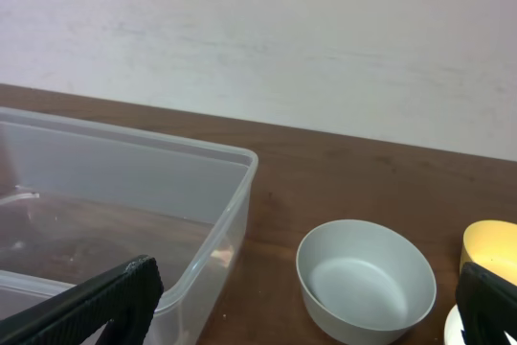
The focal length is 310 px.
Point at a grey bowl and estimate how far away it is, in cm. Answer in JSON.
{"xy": [364, 278], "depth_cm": 31.1}
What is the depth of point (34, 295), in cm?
16.4
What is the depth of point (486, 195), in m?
0.477
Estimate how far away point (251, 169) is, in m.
0.285
